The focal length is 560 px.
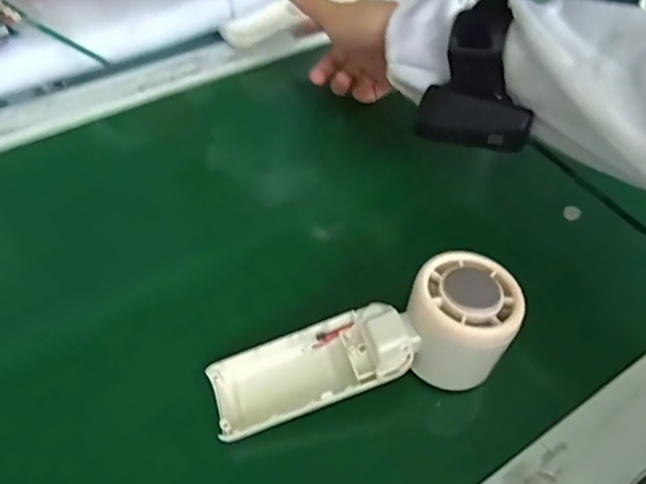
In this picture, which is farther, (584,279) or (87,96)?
(87,96)

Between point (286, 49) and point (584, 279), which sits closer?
point (584, 279)

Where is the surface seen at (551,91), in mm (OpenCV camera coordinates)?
(132, -87, 326)

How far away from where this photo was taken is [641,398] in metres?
0.30

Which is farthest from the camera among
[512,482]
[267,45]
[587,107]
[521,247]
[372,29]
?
[267,45]

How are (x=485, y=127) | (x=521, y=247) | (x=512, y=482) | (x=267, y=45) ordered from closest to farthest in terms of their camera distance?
(x=512, y=482) < (x=485, y=127) < (x=521, y=247) < (x=267, y=45)

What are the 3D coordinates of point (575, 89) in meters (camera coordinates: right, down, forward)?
(0.139, -0.084, 0.310)

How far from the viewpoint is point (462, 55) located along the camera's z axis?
0.36 m

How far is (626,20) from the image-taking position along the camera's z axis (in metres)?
0.30

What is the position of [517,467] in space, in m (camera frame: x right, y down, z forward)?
(0.096, 0.112, 0.279)

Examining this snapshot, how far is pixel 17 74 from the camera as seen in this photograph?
0.49m

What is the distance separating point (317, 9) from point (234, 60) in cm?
11.7

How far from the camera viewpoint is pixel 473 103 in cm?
35.9

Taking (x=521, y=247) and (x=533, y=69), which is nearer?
(x=533, y=69)

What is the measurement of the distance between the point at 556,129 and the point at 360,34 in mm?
150

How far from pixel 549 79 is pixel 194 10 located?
1.193ft

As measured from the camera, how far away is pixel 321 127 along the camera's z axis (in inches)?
22.11

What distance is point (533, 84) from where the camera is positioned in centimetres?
33.7

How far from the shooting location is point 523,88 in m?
0.35

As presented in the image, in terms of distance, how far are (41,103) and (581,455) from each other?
0.46 meters

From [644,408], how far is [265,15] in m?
0.44

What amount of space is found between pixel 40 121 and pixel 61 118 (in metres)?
0.02

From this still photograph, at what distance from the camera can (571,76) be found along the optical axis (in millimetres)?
311
